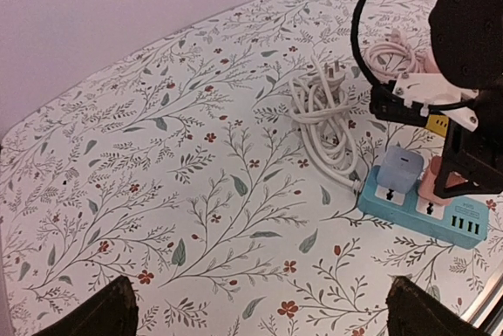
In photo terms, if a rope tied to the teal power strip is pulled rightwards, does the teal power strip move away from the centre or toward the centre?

Away from the centre

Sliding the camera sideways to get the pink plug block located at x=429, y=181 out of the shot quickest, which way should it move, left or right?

Left

